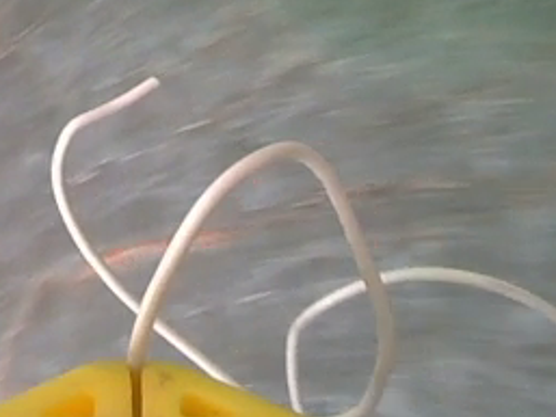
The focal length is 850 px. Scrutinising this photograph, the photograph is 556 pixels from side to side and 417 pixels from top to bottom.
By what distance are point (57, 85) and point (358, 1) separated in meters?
0.12

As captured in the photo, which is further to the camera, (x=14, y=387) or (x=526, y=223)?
(x=14, y=387)

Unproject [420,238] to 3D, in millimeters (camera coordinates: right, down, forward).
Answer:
(31, 6, 196)

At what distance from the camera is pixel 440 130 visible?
7.72 inches

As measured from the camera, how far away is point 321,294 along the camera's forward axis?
0.21 metres

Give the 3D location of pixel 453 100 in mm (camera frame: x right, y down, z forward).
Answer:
(38, -24, 195)

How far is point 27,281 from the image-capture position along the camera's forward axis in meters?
0.28

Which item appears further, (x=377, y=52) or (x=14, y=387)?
(x=14, y=387)

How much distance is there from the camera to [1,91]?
0.30 meters

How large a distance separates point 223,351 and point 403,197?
0.06m

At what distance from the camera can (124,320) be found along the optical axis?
246 millimetres

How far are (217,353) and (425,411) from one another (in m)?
0.06

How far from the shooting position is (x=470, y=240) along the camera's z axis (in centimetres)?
18.9

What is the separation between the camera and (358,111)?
0.685 ft

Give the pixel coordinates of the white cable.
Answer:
[345,214]

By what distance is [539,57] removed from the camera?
185 mm

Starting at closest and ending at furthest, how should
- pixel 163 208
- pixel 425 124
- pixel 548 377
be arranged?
pixel 548 377 < pixel 425 124 < pixel 163 208

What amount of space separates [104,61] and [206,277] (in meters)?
0.08
